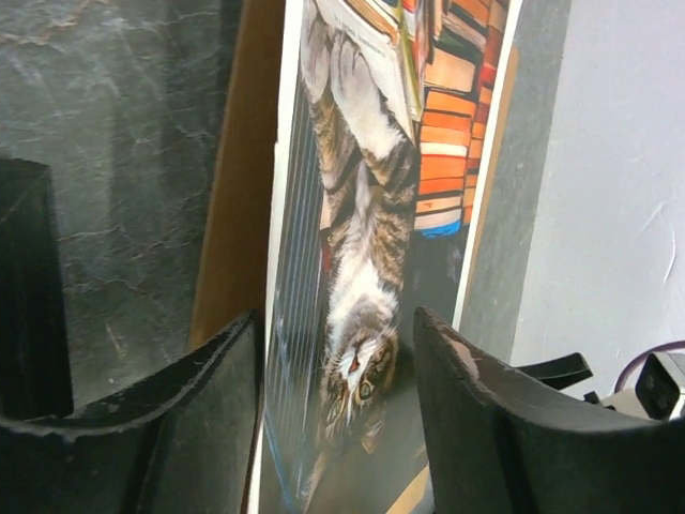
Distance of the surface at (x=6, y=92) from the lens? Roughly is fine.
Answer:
That's 4 in.
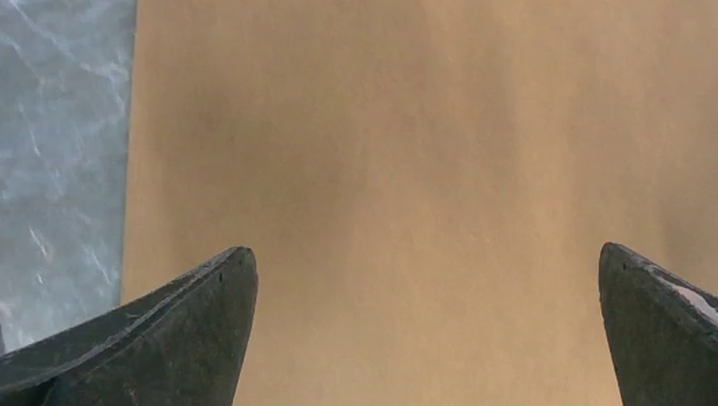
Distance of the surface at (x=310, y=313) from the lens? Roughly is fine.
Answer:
That's 10 in.
